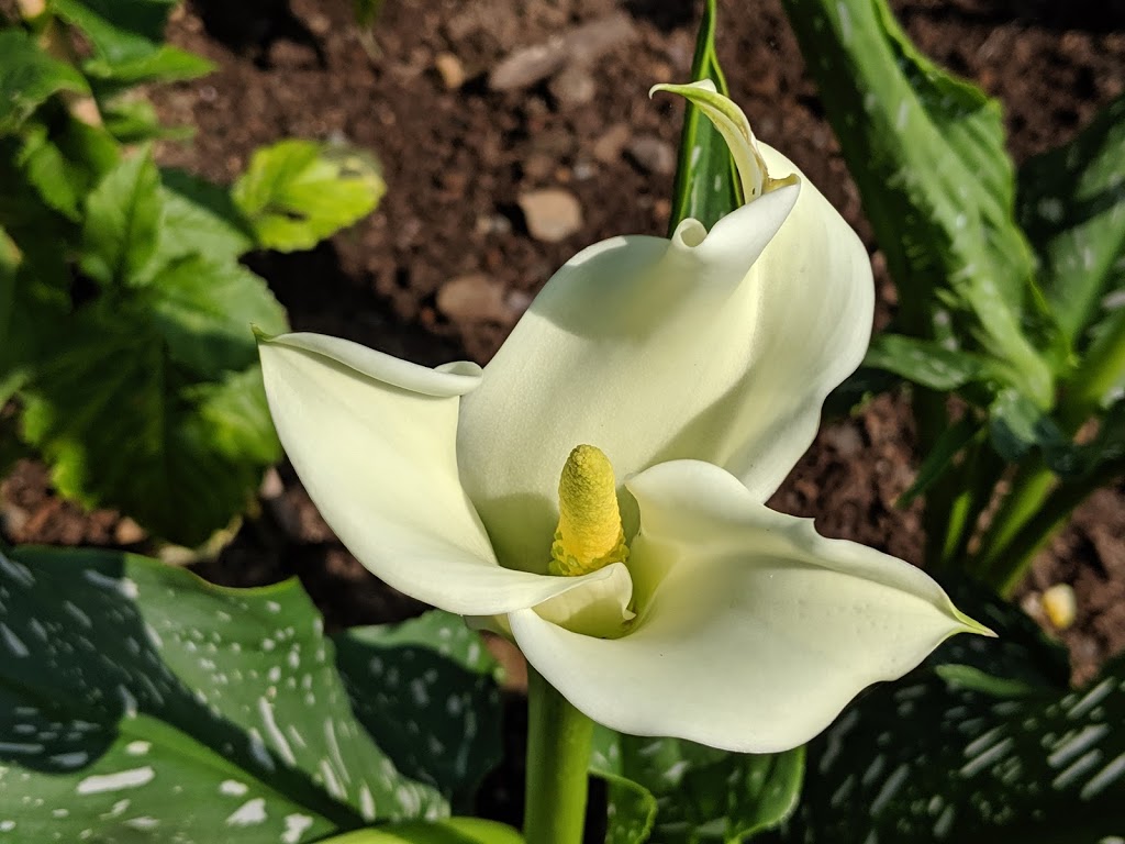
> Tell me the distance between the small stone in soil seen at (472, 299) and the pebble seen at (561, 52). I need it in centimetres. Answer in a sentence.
Measured in 3D, the distance from the small stone in soil seen at (472, 299) to the pebble seen at (561, 52) is 9.7cm.
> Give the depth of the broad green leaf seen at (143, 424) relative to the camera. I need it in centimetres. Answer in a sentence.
Looking through the camera, the broad green leaf seen at (143, 424) is about 34.7cm away.
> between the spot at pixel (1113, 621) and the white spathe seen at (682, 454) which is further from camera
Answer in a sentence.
Between the white spathe seen at (682, 454) and the spot at pixel (1113, 621), the one that lies farther from the camera is the spot at pixel (1113, 621).
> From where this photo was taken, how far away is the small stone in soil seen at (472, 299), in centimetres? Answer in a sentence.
The range from the camera to the small stone in soil seen at (472, 299) is 45.1cm.
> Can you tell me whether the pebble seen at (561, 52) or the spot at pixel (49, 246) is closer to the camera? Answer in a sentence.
Between the pebble seen at (561, 52) and the spot at pixel (49, 246), the one that comes first in depth is the spot at pixel (49, 246).
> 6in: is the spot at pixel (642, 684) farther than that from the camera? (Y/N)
Y
